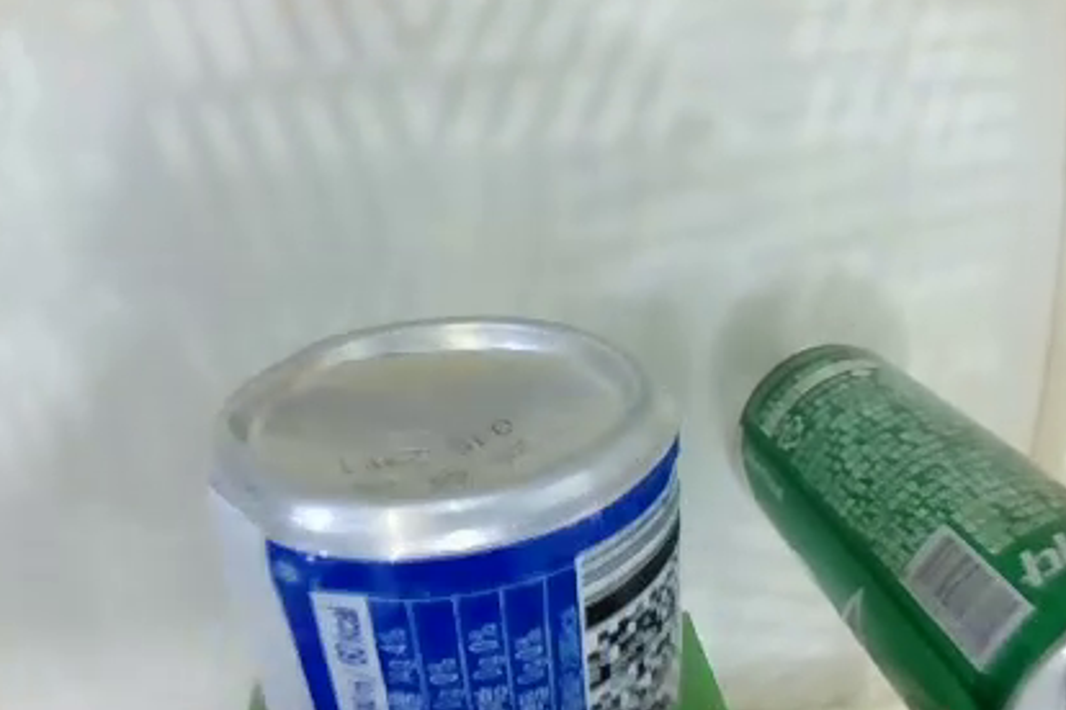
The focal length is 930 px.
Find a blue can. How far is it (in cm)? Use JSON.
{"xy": [464, 677], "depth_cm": 9.2}
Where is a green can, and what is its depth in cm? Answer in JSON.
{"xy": [899, 497], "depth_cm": 17.2}
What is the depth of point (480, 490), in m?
0.088
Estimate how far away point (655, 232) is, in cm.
22.1
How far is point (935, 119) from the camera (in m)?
0.216
